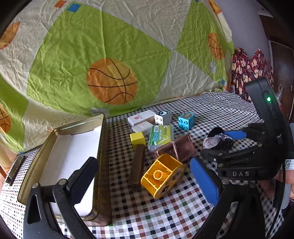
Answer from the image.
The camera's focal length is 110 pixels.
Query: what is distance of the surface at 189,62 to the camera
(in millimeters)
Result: I'd say 380 millimeters.
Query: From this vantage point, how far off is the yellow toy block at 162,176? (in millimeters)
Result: That's 128 millimeters.
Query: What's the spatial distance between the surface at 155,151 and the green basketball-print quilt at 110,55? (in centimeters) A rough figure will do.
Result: They're about 29 centimeters apart.
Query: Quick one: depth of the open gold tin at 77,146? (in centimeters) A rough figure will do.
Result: Depth: 27 centimeters.
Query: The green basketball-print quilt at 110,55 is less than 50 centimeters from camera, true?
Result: yep
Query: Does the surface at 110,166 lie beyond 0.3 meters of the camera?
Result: nope
